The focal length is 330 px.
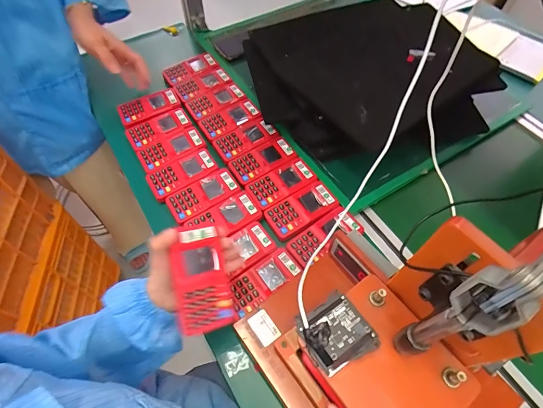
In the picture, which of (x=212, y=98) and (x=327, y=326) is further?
(x=212, y=98)

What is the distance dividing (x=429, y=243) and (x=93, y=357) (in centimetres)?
39.0

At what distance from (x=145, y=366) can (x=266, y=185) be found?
1.072 ft

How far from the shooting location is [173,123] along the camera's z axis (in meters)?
0.648

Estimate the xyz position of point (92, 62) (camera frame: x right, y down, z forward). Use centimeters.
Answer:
(-31.7, -25.1, 58.5)

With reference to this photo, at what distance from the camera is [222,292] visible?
15.37 inches

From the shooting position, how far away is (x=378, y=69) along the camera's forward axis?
56.4cm

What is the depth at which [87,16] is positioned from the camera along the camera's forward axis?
52.2cm

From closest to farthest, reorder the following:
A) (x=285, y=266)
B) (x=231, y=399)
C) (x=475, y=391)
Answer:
(x=475, y=391) < (x=285, y=266) < (x=231, y=399)

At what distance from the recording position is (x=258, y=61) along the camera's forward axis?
67.1 centimetres

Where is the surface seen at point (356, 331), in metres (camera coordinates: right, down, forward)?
(0.076, 0.114, 0.297)

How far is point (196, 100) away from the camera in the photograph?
2.212 ft

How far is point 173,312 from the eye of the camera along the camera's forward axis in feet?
1.329

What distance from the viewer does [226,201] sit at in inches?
21.95

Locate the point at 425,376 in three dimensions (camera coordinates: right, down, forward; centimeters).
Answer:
(14.0, 15.7, 30.1)

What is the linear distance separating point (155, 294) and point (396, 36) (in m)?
0.555

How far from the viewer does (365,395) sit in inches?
11.55

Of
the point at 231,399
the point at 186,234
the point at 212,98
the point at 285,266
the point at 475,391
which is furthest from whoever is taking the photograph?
the point at 212,98

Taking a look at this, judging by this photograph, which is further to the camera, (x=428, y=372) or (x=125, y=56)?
(x=125, y=56)

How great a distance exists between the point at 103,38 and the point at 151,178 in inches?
9.36

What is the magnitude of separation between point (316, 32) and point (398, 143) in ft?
0.832

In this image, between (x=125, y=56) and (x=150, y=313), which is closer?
(x=150, y=313)

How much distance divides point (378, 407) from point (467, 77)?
0.543 metres
